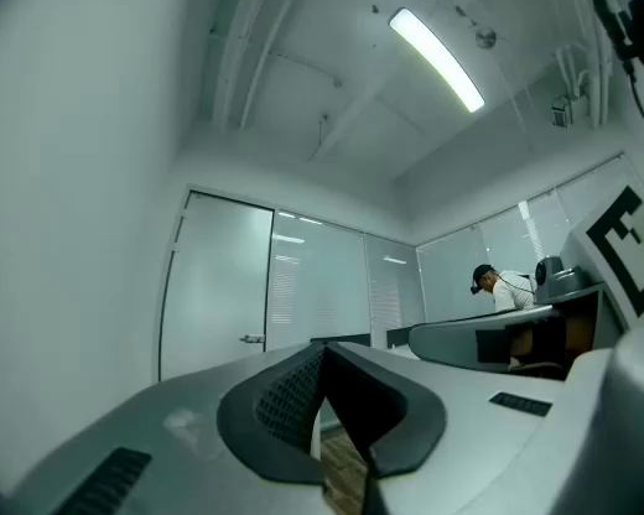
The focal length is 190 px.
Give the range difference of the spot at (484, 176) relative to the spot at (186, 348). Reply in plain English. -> The depth gap between the spot at (186, 348) and the farther spot at (484, 176) is 0.86 m.
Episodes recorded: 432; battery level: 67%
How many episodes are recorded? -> 432 episodes have been recorded.
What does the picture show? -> A wide-angle view from a gripper of a white room with frosted panels, a door, a ceiling light and a person in a cap leaning over near a desk.
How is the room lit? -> Brightly, by a long ceiling light
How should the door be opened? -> Turn the handle, then move it gently
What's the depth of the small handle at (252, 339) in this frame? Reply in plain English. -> From the lens, the small handle at (252, 339) is about 1.50 m away.
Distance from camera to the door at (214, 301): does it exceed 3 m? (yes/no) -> no
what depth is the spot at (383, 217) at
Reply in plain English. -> In this image, the depth of the spot at (383, 217) is roughly 2.88 m.
